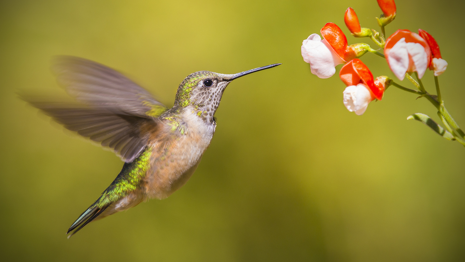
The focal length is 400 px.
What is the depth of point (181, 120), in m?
0.144
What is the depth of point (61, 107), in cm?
11.7
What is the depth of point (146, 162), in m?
0.150
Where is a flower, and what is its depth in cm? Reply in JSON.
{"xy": [360, 86], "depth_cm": 10.4}
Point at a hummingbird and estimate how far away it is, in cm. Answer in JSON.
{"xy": [137, 128], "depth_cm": 14.2}
